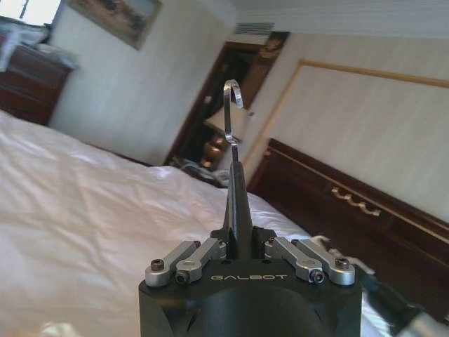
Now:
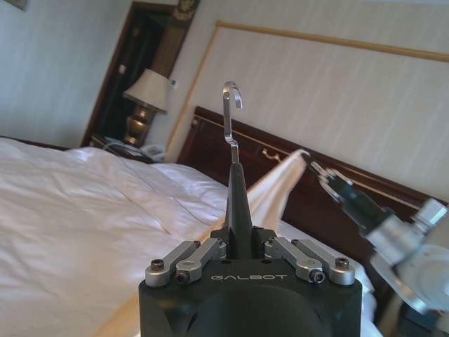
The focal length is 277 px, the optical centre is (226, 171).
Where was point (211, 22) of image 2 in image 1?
[294, 60]
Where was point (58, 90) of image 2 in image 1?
[152, 115]
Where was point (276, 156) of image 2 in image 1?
[348, 197]
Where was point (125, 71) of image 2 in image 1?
[211, 101]
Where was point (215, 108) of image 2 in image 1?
[288, 141]
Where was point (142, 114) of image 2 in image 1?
[219, 141]
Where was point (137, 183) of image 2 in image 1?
[204, 204]
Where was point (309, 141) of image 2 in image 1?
[385, 185]
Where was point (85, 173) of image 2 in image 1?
[161, 188]
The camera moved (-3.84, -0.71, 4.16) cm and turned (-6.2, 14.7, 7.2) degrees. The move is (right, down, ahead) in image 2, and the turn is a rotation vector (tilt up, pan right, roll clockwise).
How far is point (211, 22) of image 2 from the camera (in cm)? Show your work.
Match in image 1: (294, 60)
Lens distortion: small
With the camera's turn undone = (294, 60) rotated by (6.2, -14.7, -7.2) degrees = (207, 23)
Disparity in x = 207 - 211 = -4 px, too small to triangulate
Depth by eye ~ 265.8 cm
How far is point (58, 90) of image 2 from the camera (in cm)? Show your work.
Match in image 1: (152, 115)
Lens distortion: small
With the camera's turn undone = (152, 115) rotated by (6.2, -14.7, -7.2) degrees = (55, 90)
Disparity in x = 55 - 58 = -3 px, too small to triangulate
Depth by eye ~ 323.4 cm
